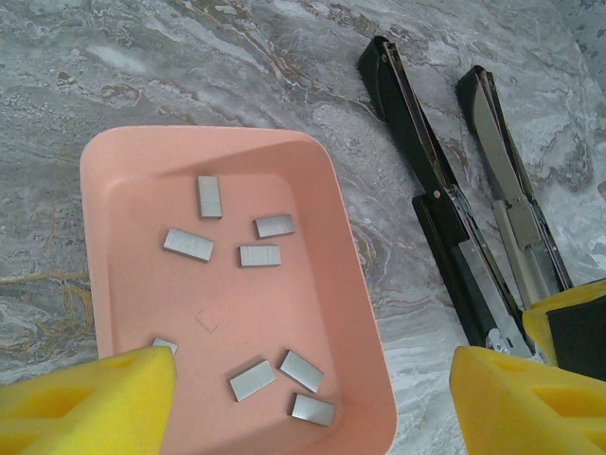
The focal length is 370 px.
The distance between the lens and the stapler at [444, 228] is 290 millimetres.
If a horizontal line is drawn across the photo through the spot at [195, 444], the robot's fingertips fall above it.
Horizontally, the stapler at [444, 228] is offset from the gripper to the right.
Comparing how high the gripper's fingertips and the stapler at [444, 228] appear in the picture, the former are lower.
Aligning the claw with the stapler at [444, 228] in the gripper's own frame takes 104 millimetres to the right and 54 millimetres down.
